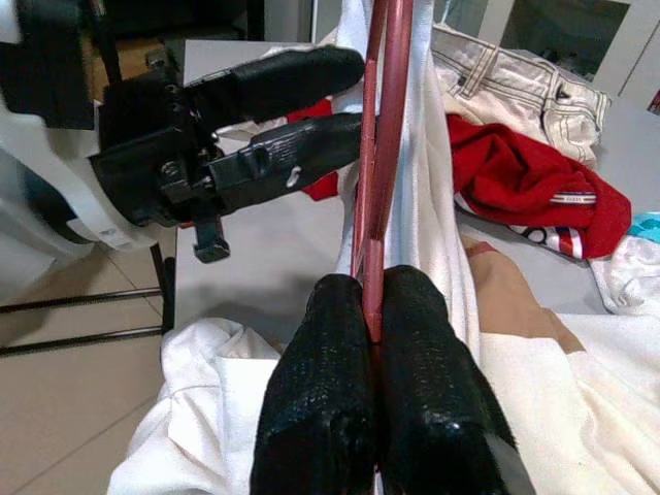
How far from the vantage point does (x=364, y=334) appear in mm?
72

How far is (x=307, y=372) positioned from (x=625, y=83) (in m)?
1.201

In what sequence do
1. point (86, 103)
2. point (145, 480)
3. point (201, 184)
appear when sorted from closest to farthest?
1. point (86, 103)
2. point (201, 184)
3. point (145, 480)

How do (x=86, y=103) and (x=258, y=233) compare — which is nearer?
(x=86, y=103)

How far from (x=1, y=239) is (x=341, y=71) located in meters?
0.147

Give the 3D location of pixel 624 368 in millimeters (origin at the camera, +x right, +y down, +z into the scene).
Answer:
(171, 72, 240)

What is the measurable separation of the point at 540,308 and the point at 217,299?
21.1 cm

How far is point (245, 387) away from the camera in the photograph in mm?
212

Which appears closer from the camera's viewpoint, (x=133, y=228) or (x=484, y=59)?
(x=133, y=228)

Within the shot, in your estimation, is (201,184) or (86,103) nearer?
(86,103)

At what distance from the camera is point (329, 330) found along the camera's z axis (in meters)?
0.069

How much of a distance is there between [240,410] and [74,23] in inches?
6.84

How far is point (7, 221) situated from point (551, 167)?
0.362 m

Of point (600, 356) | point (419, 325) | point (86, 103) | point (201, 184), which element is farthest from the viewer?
point (600, 356)

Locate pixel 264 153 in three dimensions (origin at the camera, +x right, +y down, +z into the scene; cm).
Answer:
(-2.4, -3.3, 15.1)

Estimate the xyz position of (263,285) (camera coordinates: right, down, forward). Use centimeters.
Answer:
(-4.7, 2.9, 29.5)

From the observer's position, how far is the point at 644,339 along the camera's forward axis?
258 mm

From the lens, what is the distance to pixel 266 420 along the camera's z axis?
0.198 ft

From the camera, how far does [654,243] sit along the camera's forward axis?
13.65 inches

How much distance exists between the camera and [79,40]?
3.99 inches

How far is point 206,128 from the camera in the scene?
18.6cm

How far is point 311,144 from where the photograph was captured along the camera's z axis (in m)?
0.153

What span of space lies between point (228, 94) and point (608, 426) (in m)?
0.243
